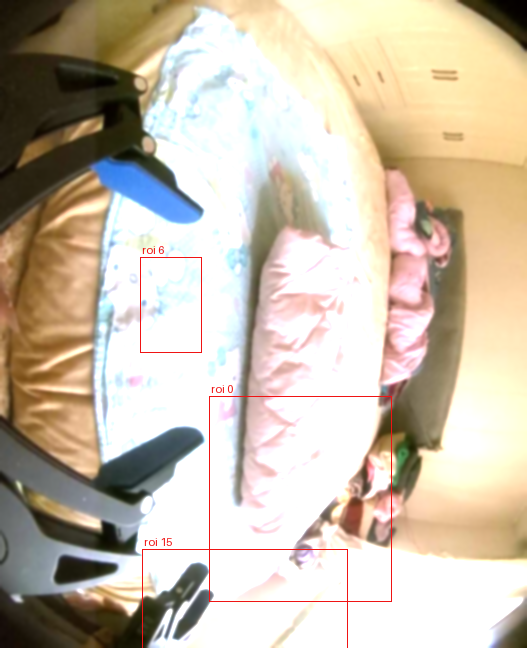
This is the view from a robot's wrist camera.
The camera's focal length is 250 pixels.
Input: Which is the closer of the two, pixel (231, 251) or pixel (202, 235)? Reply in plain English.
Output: Comparing pixel (231, 251) and pixel (202, 235), the smaller distance from the camera belongs to pixel (202, 235).
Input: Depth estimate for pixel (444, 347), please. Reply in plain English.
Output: The z-distance from the camera to pixel (444, 347) is 1.692 meters.
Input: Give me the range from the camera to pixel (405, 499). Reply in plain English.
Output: Looking through the camera, pixel (405, 499) is about 1.464 meters away.
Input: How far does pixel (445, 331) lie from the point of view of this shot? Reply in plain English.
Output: Pixel (445, 331) is at a depth of 1.689 meters.
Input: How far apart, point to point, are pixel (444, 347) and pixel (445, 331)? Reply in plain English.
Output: The distance of pixel (444, 347) from pixel (445, 331) is about 0.131 meters.
